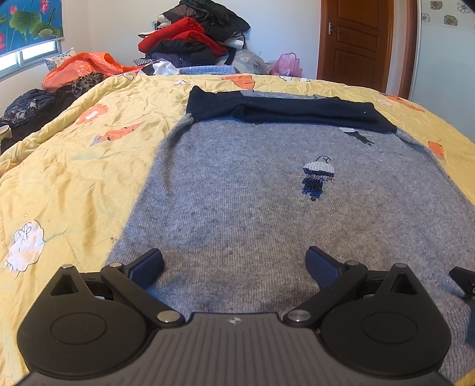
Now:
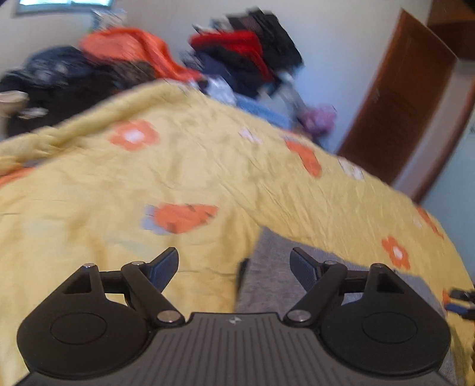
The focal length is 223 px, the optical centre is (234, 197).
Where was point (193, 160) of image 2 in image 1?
[132, 108]
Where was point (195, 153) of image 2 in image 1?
[135, 105]
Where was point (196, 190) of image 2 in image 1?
[132, 120]
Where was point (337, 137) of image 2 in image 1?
hidden
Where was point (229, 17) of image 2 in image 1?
[164, 13]
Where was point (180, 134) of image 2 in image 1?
[124, 100]
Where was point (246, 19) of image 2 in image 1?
[178, 8]
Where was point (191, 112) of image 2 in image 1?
[135, 87]
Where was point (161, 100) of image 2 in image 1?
[110, 89]
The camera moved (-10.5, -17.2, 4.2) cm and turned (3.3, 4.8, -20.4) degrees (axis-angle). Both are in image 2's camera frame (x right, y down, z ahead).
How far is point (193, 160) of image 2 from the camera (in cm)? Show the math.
In image 1: (132, 108)
Lens distortion: too large to triangulate
Estimated depth ≈ 36.2 cm
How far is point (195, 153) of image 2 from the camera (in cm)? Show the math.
In image 1: (135, 105)
Lens distortion: too large to triangulate
Estimated depth ≈ 37.8 cm
